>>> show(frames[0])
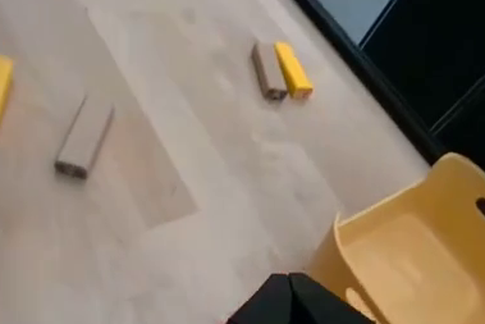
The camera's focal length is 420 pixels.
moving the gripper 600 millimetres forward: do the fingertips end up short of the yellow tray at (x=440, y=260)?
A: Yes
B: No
B

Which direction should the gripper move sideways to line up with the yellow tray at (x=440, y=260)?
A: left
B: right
B

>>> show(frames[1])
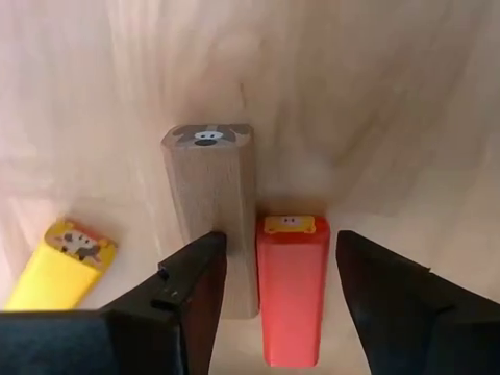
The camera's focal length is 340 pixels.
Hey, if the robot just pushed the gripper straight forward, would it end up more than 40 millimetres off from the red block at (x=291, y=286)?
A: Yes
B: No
B

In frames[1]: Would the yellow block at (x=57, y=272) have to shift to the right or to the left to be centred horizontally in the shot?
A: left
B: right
B

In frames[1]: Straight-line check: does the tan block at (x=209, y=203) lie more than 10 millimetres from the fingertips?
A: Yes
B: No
A

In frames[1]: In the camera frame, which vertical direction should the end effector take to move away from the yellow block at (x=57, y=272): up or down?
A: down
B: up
B

